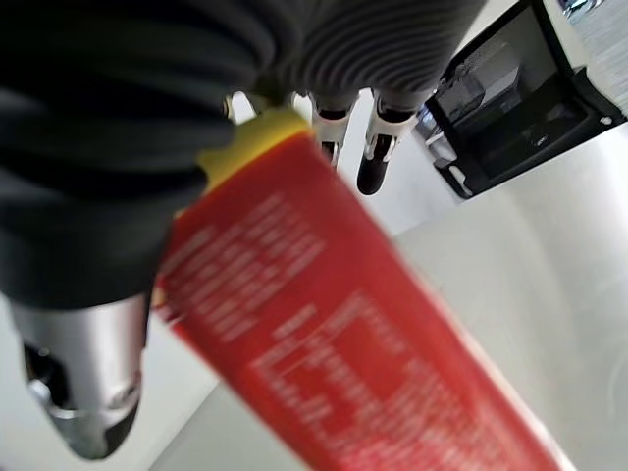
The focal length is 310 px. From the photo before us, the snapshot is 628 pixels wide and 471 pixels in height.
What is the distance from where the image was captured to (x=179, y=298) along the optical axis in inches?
3.35

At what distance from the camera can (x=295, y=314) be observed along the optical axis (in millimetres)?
86

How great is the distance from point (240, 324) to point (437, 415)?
0.217ft

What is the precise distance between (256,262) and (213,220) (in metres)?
0.016

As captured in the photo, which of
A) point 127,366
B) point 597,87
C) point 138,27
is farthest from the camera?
point 597,87

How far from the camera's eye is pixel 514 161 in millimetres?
1071

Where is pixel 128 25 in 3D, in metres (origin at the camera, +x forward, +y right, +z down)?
(0.042, -0.023, -0.030)

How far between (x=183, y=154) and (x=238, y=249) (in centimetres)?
3.5

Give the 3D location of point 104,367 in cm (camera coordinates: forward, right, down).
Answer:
(6.0, -3.8, 2.3)

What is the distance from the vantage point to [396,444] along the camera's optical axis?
96 millimetres

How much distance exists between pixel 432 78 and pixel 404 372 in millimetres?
86

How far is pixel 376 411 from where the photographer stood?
0.092 meters

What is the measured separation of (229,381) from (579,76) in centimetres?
131.0

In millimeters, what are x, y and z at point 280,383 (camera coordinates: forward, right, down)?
(89, -5, 38)

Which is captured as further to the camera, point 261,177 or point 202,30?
point 261,177

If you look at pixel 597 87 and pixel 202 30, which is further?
pixel 597 87

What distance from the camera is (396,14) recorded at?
2.58 inches

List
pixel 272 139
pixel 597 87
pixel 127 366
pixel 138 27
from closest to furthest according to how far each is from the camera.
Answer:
pixel 138 27 → pixel 127 366 → pixel 272 139 → pixel 597 87

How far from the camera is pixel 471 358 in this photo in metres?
0.097

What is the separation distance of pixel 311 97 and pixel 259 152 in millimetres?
60

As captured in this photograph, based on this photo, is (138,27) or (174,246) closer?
(138,27)

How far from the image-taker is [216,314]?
8.5 cm

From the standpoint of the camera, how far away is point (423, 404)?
9.4 centimetres
